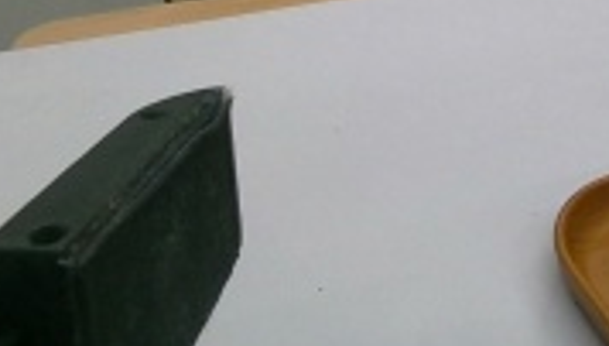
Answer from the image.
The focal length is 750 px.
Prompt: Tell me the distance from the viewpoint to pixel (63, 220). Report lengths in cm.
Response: 7.4 cm.

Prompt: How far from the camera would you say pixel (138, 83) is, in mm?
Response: 358 mm.

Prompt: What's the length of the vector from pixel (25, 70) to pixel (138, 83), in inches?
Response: 2.5 in.

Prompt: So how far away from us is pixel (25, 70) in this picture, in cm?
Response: 38.4 cm.

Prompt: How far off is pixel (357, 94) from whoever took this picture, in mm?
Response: 323 mm.

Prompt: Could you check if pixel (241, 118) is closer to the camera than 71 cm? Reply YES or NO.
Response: YES.

